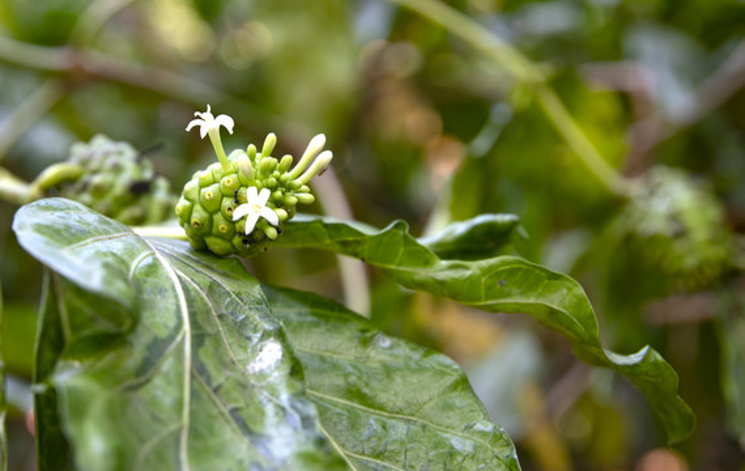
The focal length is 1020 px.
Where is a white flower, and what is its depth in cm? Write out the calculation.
Pixel: (211, 122)
Edges: (188, 123), (234, 123)
Apparent size = 234 − 188 = 46 px
Actual size ≈ 1.3 cm
Distance from the camera = focal length × actual size ÷ apparent size = 1020 × 1.3 ÷ 46 = 28.8 cm
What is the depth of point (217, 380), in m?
0.245
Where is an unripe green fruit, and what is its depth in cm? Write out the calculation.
Pixel: (235, 194)
Edges: (186, 232), (289, 174)
Apparent size = √((289 − 186)² + (232 − 174)²) = 118 px
Actual size ≈ 3.2 cm
Distance from the camera = focal length × actual size ÷ apparent size = 1020 × 3.2 ÷ 118 = 27.7 cm
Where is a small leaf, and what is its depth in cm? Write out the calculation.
Pixel: (501, 297)
Edges: (289, 223), (693, 415)
Apparent size = √((693 − 289)² + (415 − 223)²) = 447 px
Actual size ≈ 12.5 cm
Distance from the camera = focal length × actual size ÷ apparent size = 1020 × 12.5 ÷ 447 = 28.5 cm
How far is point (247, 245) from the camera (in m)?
0.281
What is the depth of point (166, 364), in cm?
24.1
